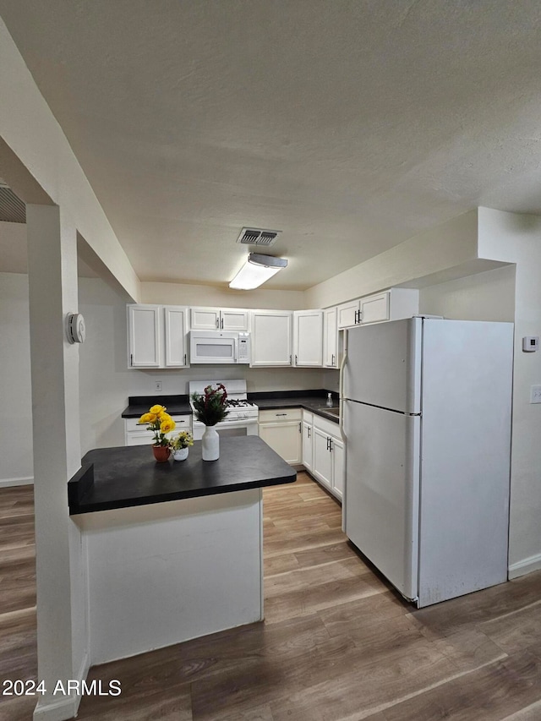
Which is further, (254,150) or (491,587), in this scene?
(491,587)

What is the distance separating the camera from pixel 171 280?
12.8 feet

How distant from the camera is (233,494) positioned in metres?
1.75

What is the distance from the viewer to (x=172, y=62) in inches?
39.1

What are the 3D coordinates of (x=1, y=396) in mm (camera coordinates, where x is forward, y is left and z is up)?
(3477, 3008, -397)

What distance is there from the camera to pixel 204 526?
1.70 meters

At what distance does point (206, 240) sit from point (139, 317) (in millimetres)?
1528

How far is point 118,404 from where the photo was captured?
151 inches

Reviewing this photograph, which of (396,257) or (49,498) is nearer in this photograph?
(49,498)

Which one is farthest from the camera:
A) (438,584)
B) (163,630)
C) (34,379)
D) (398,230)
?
(398,230)

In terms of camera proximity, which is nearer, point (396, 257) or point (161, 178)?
point (161, 178)

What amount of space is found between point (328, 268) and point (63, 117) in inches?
103

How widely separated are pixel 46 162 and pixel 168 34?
0.61m

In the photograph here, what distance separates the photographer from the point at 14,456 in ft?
11.7

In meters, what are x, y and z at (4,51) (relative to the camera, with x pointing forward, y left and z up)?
(0.88, 0.75, 0.87)

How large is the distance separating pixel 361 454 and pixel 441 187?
5.93ft

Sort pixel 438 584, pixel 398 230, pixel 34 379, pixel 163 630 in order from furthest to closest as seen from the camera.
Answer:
pixel 398 230 → pixel 438 584 → pixel 163 630 → pixel 34 379

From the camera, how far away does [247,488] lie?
5.23 ft

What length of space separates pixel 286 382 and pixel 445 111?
362 cm

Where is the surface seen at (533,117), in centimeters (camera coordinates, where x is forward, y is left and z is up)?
(125, -105, 97)

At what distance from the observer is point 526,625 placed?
1795mm

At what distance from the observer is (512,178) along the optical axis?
167 centimetres

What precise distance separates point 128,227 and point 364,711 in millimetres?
3019
